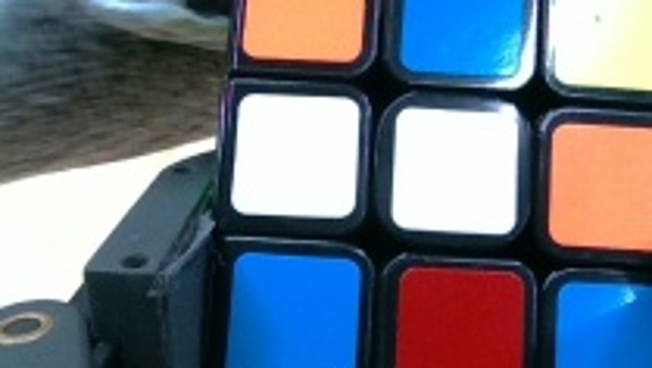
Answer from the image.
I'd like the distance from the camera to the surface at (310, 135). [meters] I'd say 0.087 meters.
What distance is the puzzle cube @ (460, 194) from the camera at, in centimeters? Maybe 8.5 centimeters.
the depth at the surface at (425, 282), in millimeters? About 85 millimeters.
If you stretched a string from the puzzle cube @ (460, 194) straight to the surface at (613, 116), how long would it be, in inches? Estimated: 0.9 inches.
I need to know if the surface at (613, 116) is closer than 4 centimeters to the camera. nope
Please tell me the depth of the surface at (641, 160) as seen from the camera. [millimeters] The surface at (641, 160) sits about 83 millimeters away.
